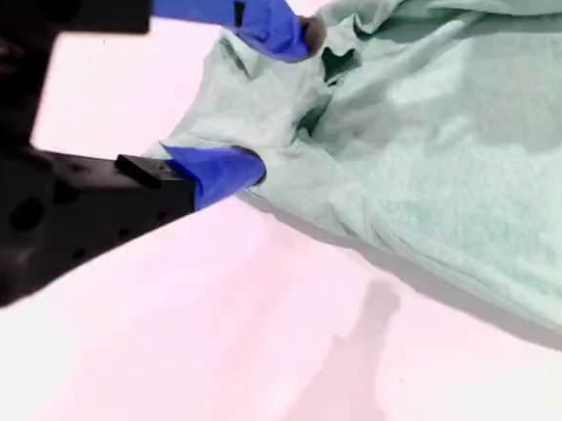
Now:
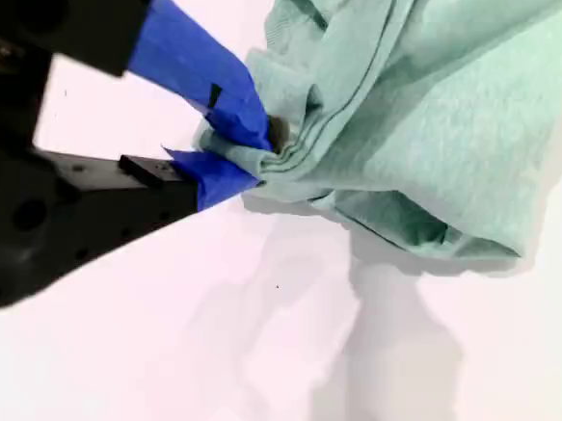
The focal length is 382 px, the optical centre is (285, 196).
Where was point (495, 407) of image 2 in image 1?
[358, 351]
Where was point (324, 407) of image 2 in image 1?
[236, 335]
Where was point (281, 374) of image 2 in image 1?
[214, 303]
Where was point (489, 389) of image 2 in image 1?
[358, 337]
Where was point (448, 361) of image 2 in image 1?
[338, 311]
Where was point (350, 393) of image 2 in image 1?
[259, 326]
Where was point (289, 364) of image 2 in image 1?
[224, 297]
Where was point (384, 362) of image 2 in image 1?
[292, 304]
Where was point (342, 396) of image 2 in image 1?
[253, 327]
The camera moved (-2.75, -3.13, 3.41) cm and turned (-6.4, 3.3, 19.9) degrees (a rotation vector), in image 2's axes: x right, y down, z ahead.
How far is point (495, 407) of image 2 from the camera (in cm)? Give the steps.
Match in image 1: (358, 351)
Lens distortion: small
With the camera's turn undone = (358, 351) rotated by (6.4, -3.3, -19.9) degrees = (373, 274)
Disparity in y = 274 - 407 = -133 px
Pixels from centre = 274 - 196 = 78 px
Depth = (focal length * move down - pixels from centre * move ahead) / disparity = (382 * (-3.13) - 78 * 3.41) / (-133) = (-1195.66 - 265.98) / (-133) = -1461.64 / (-133) = 11.0 cm
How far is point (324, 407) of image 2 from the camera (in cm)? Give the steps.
Match in image 1: (236, 335)
Lens distortion: small
With the camera's turn undone = (236, 335) rotated by (6.4, -3.3, -19.9) degrees = (258, 301)
Disparity in y = 301 - 407 = -106 px
Pixels from centre = 301 - 196 = 105 px
Depth = (focal length * move down - pixels from centre * move ahead) / disparity = (382 * (-3.13) - 105 * 3.41) / (-106) = (-1195.66 - 358.05) / (-106) = -1553.71 / (-106) = 14.7 cm
